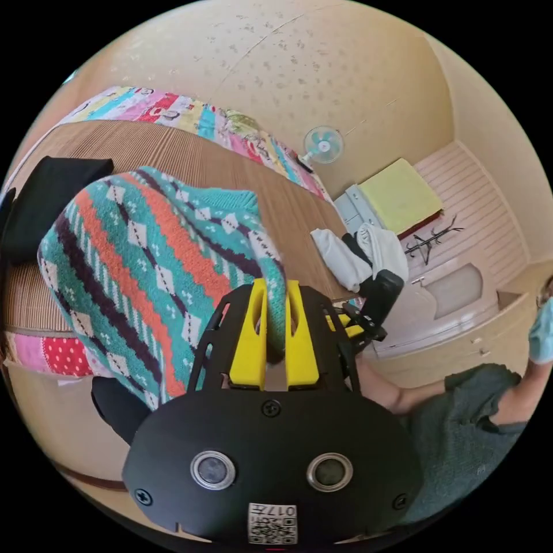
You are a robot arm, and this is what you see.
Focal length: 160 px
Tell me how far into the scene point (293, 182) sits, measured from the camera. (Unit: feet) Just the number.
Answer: 3.7
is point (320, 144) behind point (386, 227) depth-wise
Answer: No.
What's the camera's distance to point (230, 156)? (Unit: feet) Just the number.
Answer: 2.4
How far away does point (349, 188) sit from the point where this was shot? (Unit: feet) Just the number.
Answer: 7.8
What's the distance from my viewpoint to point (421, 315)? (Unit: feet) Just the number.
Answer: 7.1
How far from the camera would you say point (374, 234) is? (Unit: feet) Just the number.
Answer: 3.1
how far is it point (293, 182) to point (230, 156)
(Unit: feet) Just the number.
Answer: 1.8
